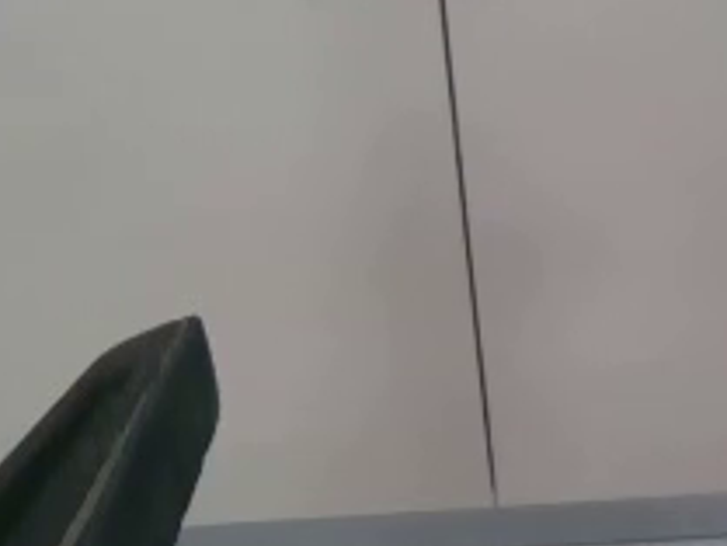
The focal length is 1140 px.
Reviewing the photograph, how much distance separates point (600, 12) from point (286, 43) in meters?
0.172

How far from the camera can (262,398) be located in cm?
80.4

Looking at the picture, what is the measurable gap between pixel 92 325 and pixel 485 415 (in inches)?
10.69

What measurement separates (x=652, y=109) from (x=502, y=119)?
8.8 centimetres

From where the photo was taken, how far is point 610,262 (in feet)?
2.361

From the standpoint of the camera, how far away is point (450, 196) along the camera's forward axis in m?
0.698

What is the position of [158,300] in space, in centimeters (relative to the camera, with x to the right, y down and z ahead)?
(-12.6, 2.0, 75.4)

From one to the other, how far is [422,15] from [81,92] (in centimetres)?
19.5

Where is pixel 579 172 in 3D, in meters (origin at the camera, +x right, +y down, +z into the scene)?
(0.133, -0.061, 0.681)

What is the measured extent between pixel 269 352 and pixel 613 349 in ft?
0.768

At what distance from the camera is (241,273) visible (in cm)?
73.9

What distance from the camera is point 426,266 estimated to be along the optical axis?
28.68 inches

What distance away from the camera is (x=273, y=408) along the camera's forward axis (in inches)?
31.81

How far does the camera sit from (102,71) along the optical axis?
664 millimetres

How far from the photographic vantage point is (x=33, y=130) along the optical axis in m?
0.688

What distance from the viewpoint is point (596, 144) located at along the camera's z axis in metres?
0.669

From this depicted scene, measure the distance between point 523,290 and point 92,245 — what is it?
26.9 cm

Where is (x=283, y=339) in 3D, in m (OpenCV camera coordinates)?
(-0.049, 0.046, 0.771)
